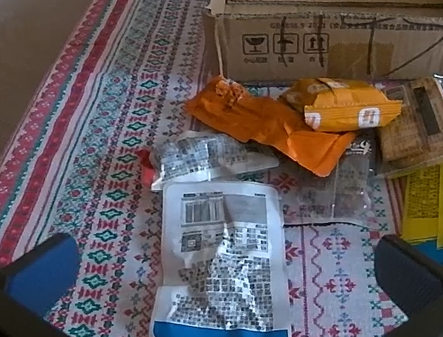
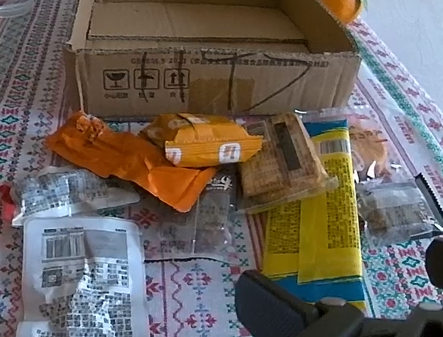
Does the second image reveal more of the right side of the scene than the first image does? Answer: yes
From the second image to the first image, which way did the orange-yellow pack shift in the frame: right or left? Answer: right
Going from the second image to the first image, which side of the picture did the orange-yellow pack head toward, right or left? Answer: right
